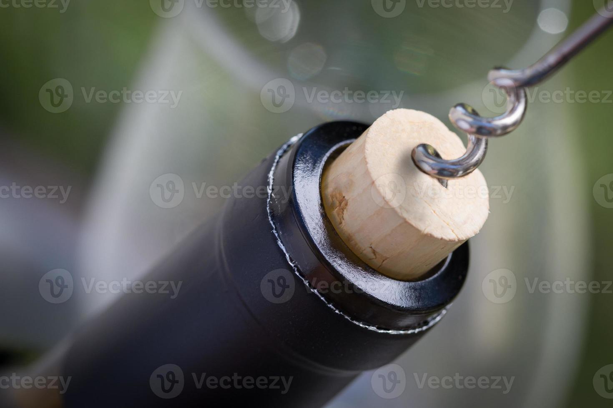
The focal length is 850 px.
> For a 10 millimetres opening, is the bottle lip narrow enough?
Nope.
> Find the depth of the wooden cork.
106 millimetres.
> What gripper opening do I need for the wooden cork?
19 millimetres.
